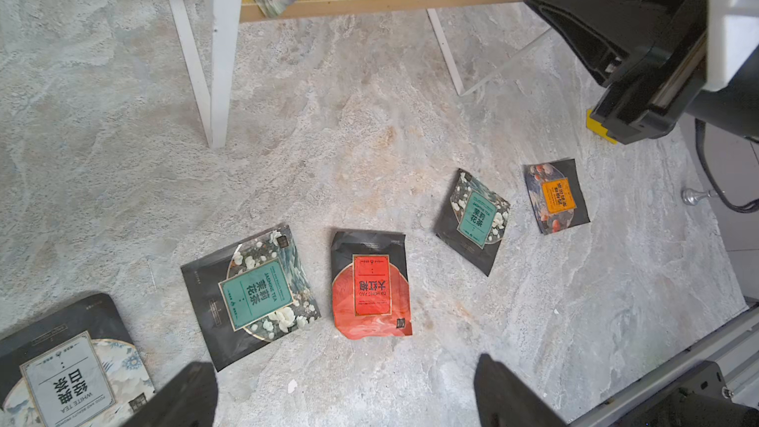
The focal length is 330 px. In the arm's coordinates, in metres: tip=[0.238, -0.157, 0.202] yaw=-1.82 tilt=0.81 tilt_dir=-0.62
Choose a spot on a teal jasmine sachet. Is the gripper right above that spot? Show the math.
Teal jasmine sachet: pixel (253, 294)
Spot straight below the gripper: (263, 317)
Gap right in the picture ≈ -0.008 m
Gap up in the picture ≈ 0.016 m
Picture right, in the arm's axes = (cos(yaw), sin(yaw)) = (cos(-1.82), sin(-1.82)) = (-0.247, -0.969)
Picture up, in the arm's axes = (-sin(yaw), cos(yaw)) = (0.969, -0.247)
Move = gap right * picture right + gap up * picture up = -0.008 * (-0.247, -0.969) + 0.016 * (0.969, -0.247) = (0.017, 0.004) m
New position = tip + move = (0.238, -0.157) + (0.017, 0.004) = (0.255, -0.153) m
Distance to move = sqrt(0.017^2 + 0.004^2) = 0.017 m
Lined up (within 0.02 m)? 0.017 < 0.02, so yes
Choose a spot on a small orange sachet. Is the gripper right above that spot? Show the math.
Small orange sachet: pixel (555, 196)
Spot straight below the gripper: (263, 317)
Gap right in the picture ≈ 0.344 m
Gap up in the picture ≈ 0.119 m
Picture right, in the arm's axes = (cos(yaw), sin(yaw)) = (cos(-1.82), sin(-1.82)) = (-0.247, -0.969)
Picture up, in the arm's axes = (-sin(yaw), cos(yaw)) = (0.969, -0.247)
Move = gap right * picture right + gap up * picture up = 0.344 * (-0.247, -0.969) + 0.119 * (0.969, -0.247) = (0.030, -0.363) m
New position = tip + move = (0.238, -0.157) + (0.030, -0.363) = (0.268, -0.520) m
Distance to move = sqrt(0.030^2 + (-0.363)^2) = 0.364 m
Lined up (within 0.02 m)? 0.364 >= 0.02, so no
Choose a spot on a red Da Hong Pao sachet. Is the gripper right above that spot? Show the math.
Red Da Hong Pao sachet: pixel (372, 285)
Spot straight below the gripper: (263, 317)
Gap right in the picture ≈ 0.094 m
Gap up in the picture ≈ 0.022 m
Picture right, in the arm's axes = (cos(yaw), sin(yaw)) = (cos(-1.82), sin(-1.82)) = (-0.247, -0.969)
Picture up, in the arm's axes = (-sin(yaw), cos(yaw)) = (0.969, -0.247)
Move = gap right * picture right + gap up * picture up = 0.094 * (-0.247, -0.969) + 0.022 * (0.969, -0.247) = (-0.002, -0.097) m
New position = tip + move = (0.238, -0.157) + (-0.002, -0.097) = (0.236, -0.254) m
Distance to move = sqrt((-0.002)^2 + (-0.097)^2) = 0.097 m
Lined up (within 0.02 m)? 0.097 >= 0.02, so no
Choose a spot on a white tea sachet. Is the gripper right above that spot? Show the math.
White tea sachet: pixel (65, 382)
Spot straight below the gripper: (263, 317)
Gap right in the picture ≈ -0.124 m
Gap up in the picture ≈ -0.034 m
Picture right, in the arm's axes = (cos(yaw), sin(yaw)) = (cos(-1.82), sin(-1.82)) = (-0.247, -0.969)
Picture up, in the arm's axes = (-sin(yaw), cos(yaw)) = (0.969, -0.247)
Move = gap right * picture right + gap up * picture up = -0.124 * (-0.247, -0.969) + (-0.034) * (0.969, -0.247) = (-0.002, 0.129) m
New position = tip + move = (0.238, -0.157) + (-0.002, 0.129) = (0.236, -0.028) m
Distance to move = sqrt((-0.002)^2 + 0.129^2) = 0.129 m
Lined up (within 0.02 m)? 0.129 >= 0.02, so no
